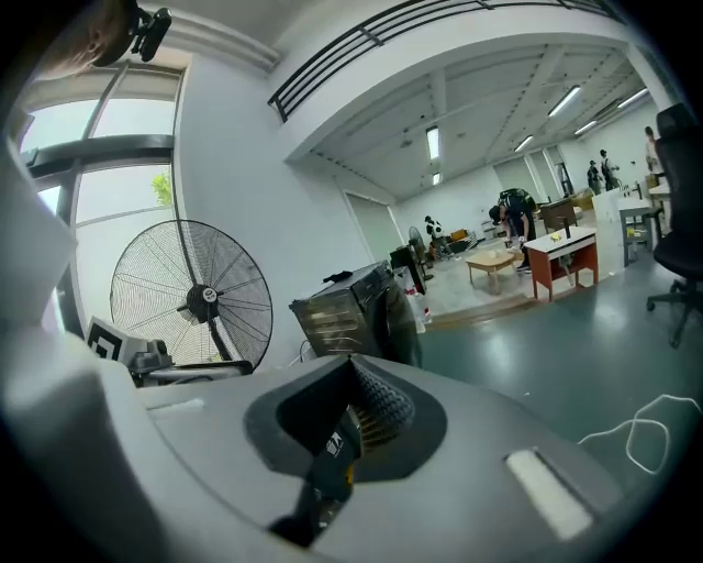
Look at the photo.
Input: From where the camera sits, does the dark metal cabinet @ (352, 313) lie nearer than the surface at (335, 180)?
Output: Yep
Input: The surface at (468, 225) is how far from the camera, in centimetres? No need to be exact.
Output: Approx. 509 centimetres
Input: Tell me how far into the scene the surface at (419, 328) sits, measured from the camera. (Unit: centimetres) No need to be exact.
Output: Approx. 166 centimetres
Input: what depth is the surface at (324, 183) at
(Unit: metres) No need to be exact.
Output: Approx. 2.38 metres
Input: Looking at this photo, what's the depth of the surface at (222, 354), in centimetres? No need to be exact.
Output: Approx. 65 centimetres
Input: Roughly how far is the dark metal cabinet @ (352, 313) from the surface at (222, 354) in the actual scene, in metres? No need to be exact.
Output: Approx. 0.68 metres
